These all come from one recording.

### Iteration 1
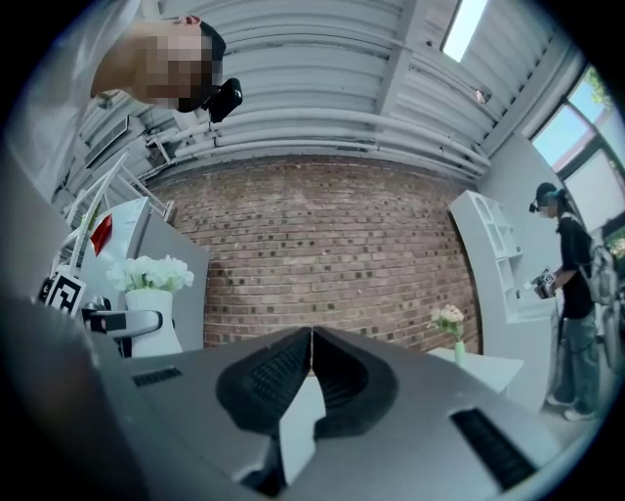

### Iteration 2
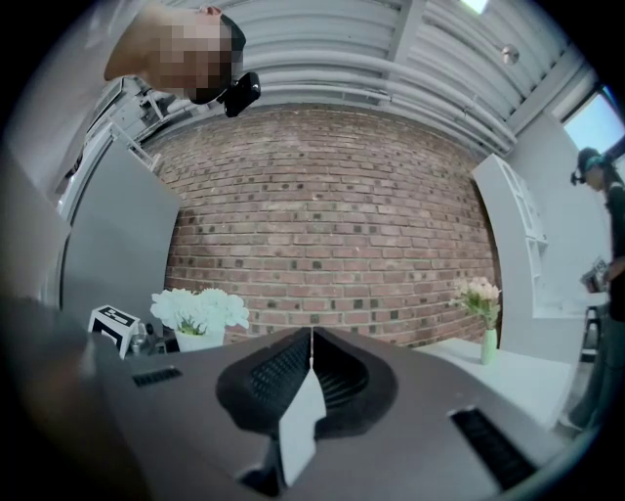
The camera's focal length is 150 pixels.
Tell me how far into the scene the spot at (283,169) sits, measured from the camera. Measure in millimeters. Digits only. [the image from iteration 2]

782

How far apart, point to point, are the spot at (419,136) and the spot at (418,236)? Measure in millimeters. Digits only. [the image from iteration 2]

1025

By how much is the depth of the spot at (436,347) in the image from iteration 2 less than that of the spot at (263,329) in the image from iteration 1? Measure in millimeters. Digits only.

277

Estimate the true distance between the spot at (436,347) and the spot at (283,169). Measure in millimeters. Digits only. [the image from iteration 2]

1240

